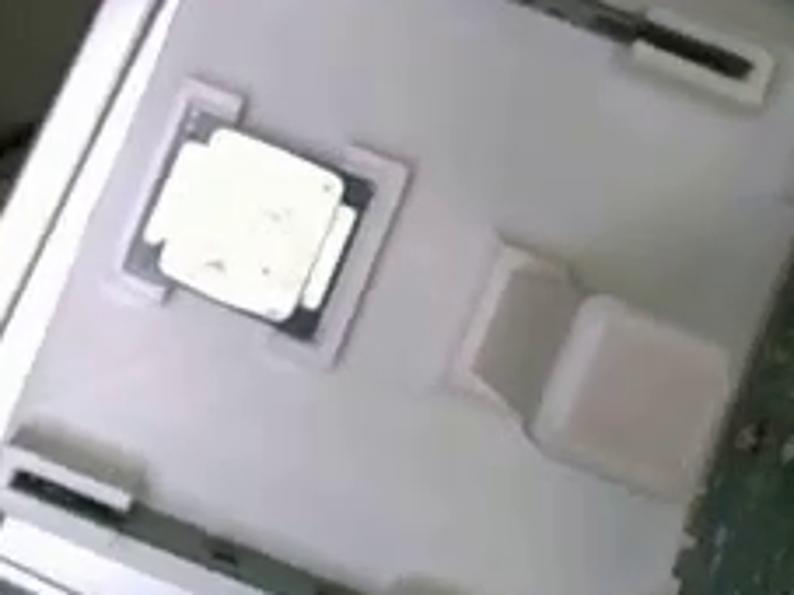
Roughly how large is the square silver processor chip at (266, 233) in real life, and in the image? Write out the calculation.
True size ≈ 5.1 cm
Edge pixels: (161, 189), (342, 265)
Apparent size = √((342 − 161)² + (265 − 189)²) = 196 px
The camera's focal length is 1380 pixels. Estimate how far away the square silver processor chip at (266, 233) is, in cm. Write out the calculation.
Depth = focal length × true size ÷ apparent size = 1380 × 5.1 ÷ 196 = 35.9 cm
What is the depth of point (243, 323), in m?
0.37
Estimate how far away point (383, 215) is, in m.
0.36
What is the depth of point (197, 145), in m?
0.36
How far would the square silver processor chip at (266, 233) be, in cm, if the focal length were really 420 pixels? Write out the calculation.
Depth = focal length × true size ÷ apparent size = 420 × 5.1 ÷ 196 = 10.9 cm
